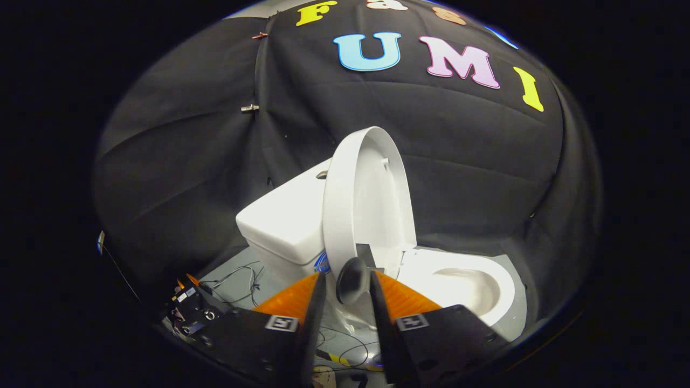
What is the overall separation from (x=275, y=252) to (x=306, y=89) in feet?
2.781

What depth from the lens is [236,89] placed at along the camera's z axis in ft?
1.848

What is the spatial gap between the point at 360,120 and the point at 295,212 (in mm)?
669

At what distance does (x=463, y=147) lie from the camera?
62.1cm

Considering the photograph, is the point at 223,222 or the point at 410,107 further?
the point at 223,222

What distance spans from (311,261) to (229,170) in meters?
0.852

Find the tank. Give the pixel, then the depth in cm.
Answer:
(285, 215), 19.0 cm

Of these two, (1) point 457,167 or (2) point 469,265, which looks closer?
(2) point 469,265

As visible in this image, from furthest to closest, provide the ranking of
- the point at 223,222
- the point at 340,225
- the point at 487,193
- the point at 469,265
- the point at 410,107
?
the point at 223,222, the point at 487,193, the point at 410,107, the point at 469,265, the point at 340,225

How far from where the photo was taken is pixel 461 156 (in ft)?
2.116

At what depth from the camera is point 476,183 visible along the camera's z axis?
682mm

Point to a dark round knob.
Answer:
[353, 281]

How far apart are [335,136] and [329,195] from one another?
701 millimetres

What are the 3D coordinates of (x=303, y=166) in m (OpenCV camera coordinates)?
(-0.255, -0.220, 0.929)

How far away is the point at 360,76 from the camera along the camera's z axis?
581mm

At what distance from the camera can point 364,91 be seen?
618 mm

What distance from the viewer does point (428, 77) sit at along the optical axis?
501mm

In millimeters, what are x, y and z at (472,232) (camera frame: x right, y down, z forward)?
(703, 206, 828)

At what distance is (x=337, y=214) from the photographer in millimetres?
162
